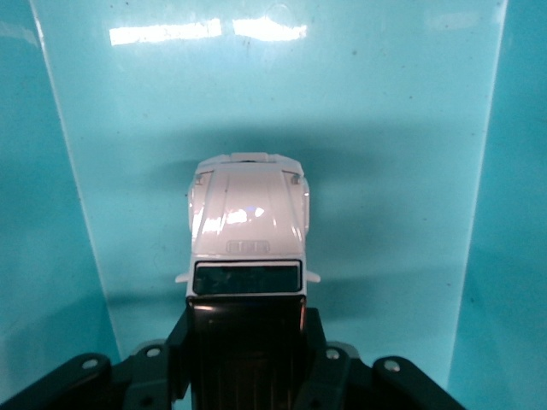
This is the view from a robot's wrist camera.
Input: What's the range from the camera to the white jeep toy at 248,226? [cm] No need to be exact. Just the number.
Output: 13
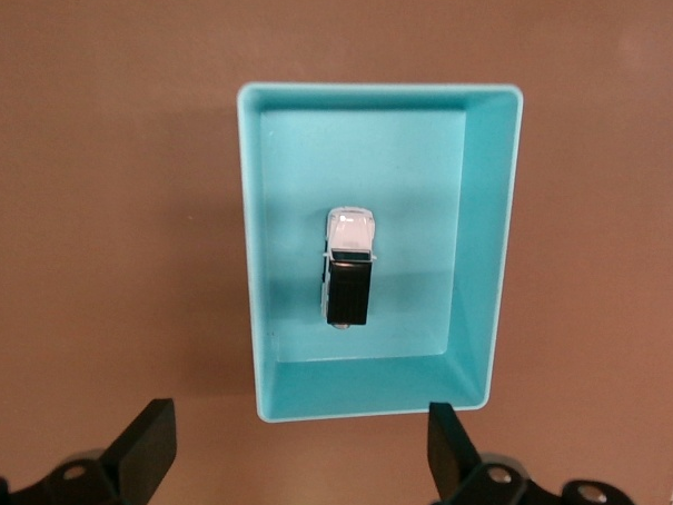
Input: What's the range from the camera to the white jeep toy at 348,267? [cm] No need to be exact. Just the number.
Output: 43
